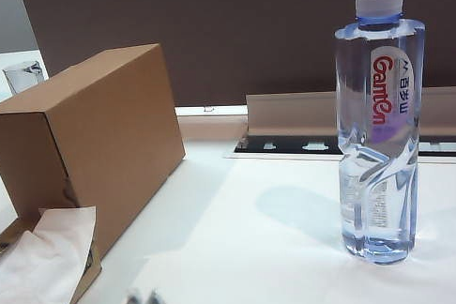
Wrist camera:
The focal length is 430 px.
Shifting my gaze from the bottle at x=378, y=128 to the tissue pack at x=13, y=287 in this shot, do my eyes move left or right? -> left
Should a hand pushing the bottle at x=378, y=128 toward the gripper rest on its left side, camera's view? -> no
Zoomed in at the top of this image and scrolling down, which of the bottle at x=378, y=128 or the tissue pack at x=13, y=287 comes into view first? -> the bottle
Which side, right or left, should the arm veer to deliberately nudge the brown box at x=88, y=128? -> left
